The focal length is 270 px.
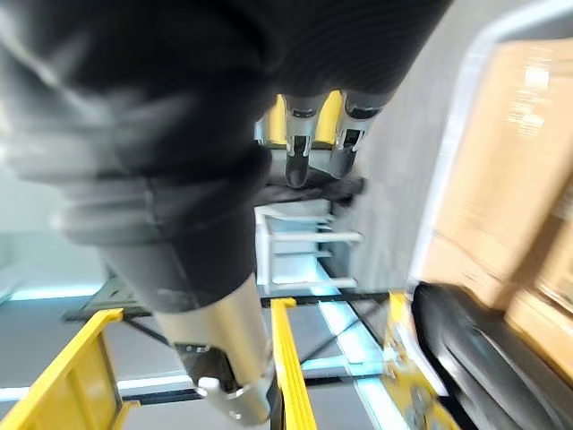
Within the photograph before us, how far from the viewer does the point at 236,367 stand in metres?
0.090

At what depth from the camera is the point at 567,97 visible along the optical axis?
221 millimetres

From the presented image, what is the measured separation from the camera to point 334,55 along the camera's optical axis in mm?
67

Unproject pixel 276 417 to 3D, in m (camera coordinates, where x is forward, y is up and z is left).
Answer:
(0.131, -0.092, 0.002)

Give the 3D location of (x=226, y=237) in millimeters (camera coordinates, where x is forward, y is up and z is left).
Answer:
(69, -3, 14)

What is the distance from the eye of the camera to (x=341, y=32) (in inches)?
2.39

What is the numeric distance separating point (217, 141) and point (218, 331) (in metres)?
0.056

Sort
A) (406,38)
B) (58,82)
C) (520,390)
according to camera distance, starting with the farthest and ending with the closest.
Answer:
(520,390) → (406,38) → (58,82)

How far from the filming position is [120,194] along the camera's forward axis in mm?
56

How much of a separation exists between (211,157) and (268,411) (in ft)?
0.351

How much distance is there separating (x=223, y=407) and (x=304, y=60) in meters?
0.116

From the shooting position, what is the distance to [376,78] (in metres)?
0.076

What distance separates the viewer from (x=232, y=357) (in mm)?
88

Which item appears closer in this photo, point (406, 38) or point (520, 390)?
point (406, 38)

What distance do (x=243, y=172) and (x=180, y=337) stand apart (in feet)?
0.182

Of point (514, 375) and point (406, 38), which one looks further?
point (514, 375)

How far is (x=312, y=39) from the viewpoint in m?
0.062

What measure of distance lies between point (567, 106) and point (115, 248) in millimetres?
340

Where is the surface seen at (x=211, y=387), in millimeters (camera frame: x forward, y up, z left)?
(91, -54, 23)

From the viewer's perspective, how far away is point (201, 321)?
8.0 cm

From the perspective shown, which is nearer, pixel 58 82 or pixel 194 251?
pixel 58 82

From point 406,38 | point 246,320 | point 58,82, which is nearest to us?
point 58,82
